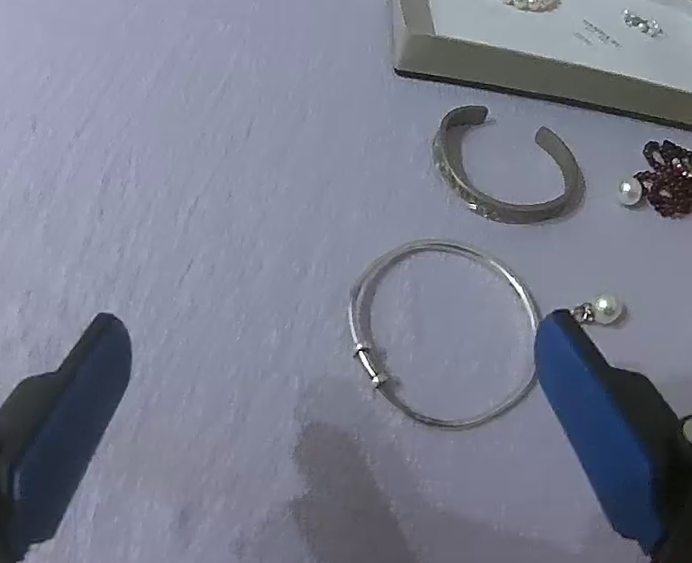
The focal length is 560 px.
### Of the surface at (501, 37) and the surface at (489, 505), which sits deeper in the scene?
the surface at (501, 37)

### Which is further into the scene, the surface at (251, 329) or the surface at (223, 83)?
the surface at (223, 83)

### Give the depth of the surface at (350, 122) relative to the camera.
about 24.2cm

